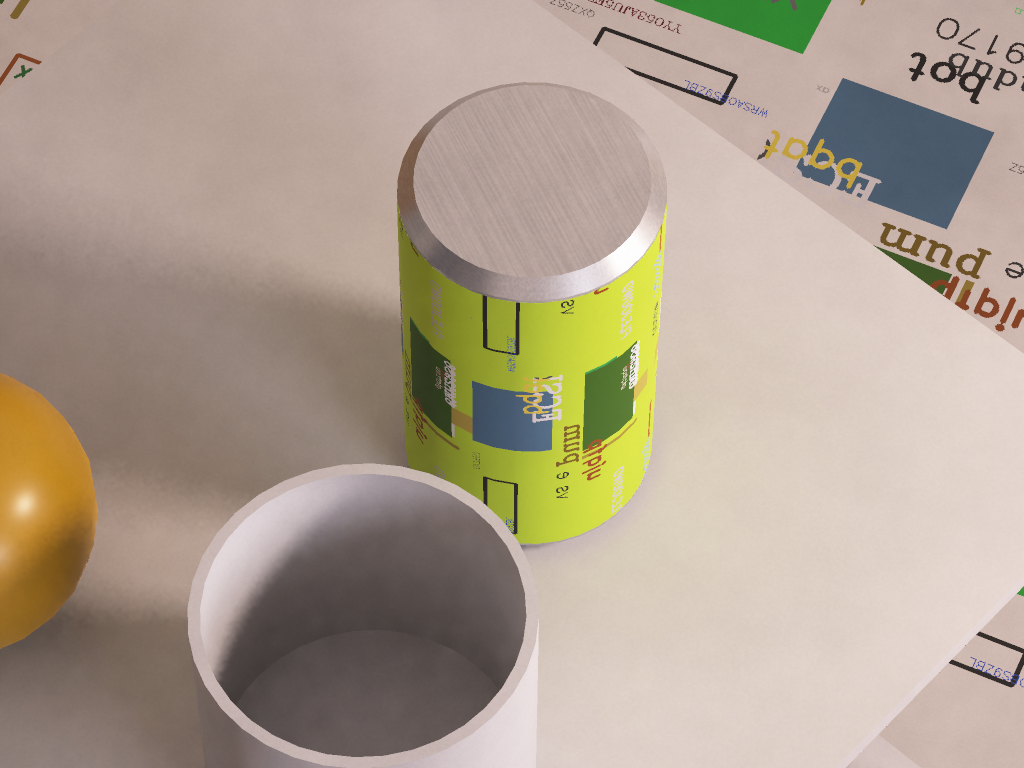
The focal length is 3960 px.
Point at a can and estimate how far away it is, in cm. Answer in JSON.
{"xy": [532, 304], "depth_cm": 95.0}
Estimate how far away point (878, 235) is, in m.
1.73
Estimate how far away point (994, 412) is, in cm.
107.3
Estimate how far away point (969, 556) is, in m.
1.05
